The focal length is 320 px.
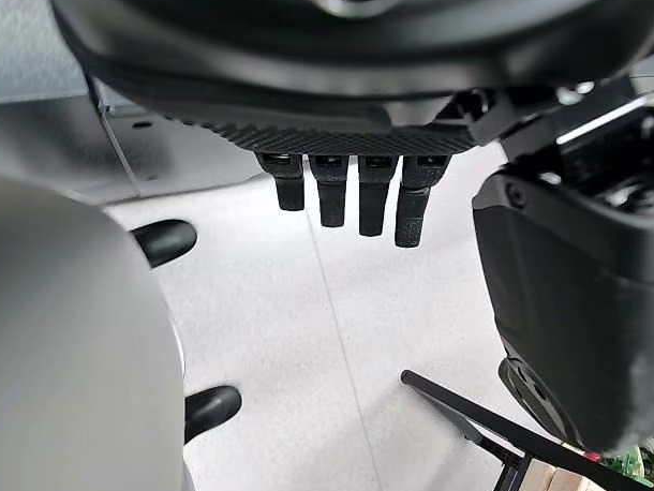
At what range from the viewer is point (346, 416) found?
0.66 meters

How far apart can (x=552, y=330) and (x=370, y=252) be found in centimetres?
63.3

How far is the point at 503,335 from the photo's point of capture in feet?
0.29

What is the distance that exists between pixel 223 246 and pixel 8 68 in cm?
43.1

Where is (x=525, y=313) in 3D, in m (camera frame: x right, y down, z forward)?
(0.048, 0.016, 0.075)

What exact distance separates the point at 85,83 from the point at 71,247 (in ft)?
0.30

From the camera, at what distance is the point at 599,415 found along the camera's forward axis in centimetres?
6.6

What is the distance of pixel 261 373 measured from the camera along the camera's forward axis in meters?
0.59

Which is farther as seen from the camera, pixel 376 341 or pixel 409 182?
pixel 376 341

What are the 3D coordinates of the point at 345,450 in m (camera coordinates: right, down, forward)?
(0.039, 0.419, 0.652)

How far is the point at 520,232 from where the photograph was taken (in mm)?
66

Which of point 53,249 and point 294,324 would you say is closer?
point 53,249

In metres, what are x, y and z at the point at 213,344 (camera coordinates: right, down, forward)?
(-0.193, 0.170, 0.566)

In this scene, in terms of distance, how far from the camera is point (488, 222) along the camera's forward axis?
0.244 feet

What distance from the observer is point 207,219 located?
0.57m

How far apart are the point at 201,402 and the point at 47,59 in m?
0.51

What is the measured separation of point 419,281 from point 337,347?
253 millimetres

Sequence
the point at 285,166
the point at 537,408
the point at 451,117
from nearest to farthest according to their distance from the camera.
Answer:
the point at 451,117 → the point at 537,408 → the point at 285,166

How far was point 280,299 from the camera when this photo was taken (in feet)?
2.02

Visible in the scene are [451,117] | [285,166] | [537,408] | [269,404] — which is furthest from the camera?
[269,404]

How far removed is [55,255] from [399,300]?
0.66m

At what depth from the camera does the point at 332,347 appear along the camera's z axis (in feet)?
2.14

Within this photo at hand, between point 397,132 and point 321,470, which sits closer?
point 397,132
